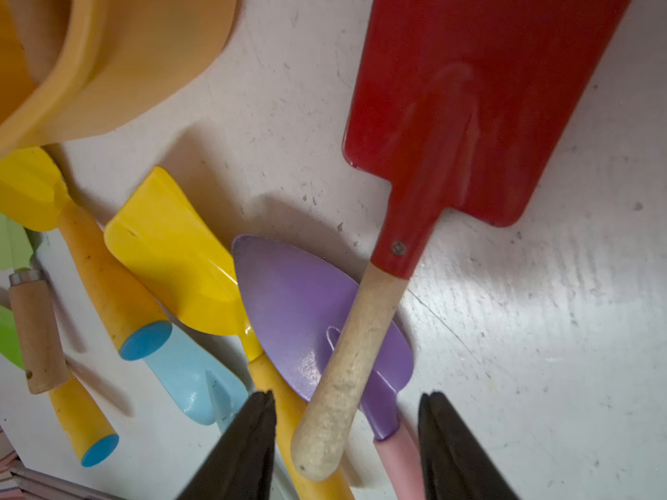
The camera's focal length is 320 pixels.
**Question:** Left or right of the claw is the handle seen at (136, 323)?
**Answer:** Left.

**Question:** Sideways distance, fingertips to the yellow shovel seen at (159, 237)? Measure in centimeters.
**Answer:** Left by 10 centimeters.

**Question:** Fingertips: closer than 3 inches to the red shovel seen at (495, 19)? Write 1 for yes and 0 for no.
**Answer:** 0

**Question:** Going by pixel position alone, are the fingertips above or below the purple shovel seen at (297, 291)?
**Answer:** Below.

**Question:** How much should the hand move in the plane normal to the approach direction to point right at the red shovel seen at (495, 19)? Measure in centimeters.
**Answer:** Right by 4 centimeters, then up by 10 centimeters.

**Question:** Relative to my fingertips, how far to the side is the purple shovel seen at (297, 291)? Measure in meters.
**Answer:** Left by 0.03 meters.

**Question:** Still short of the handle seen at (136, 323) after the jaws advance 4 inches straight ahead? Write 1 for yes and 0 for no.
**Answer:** 0

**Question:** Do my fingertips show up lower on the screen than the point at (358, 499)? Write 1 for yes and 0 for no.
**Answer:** 0.

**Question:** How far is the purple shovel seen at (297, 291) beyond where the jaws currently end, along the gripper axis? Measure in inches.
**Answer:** 2 inches.

